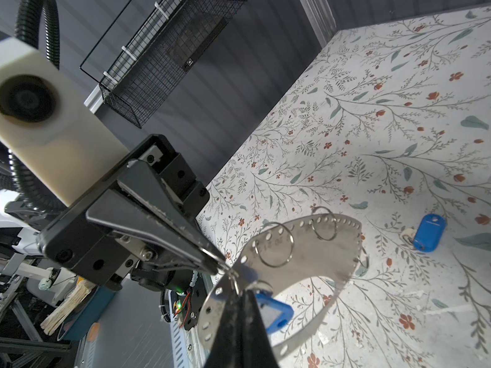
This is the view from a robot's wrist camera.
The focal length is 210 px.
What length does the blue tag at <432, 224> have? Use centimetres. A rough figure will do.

5 cm or so.

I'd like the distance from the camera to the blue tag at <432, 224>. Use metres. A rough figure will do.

I'd estimate 0.26 m.

